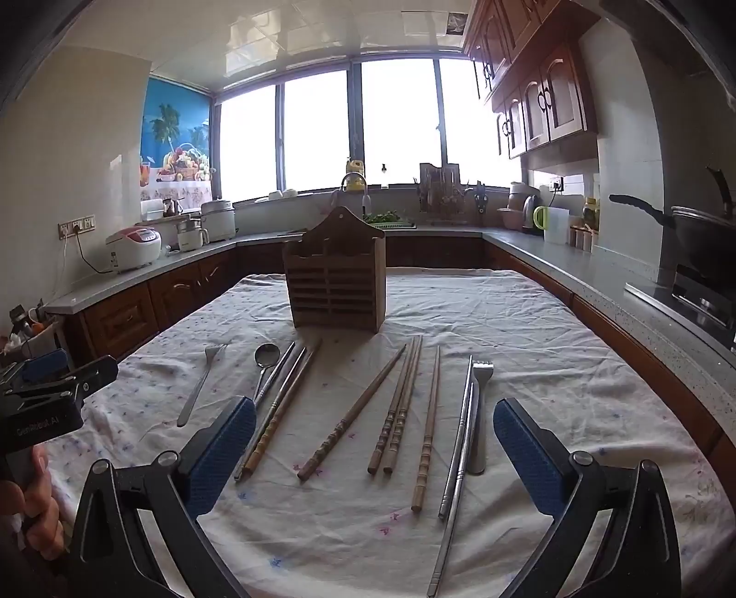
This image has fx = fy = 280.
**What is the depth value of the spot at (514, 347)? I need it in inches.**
13.9

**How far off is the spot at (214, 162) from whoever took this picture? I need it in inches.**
79.2

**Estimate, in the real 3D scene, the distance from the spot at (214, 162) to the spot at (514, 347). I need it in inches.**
108.4

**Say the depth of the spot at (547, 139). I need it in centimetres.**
90.2

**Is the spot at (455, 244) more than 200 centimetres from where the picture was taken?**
No

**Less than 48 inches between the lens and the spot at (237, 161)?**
No

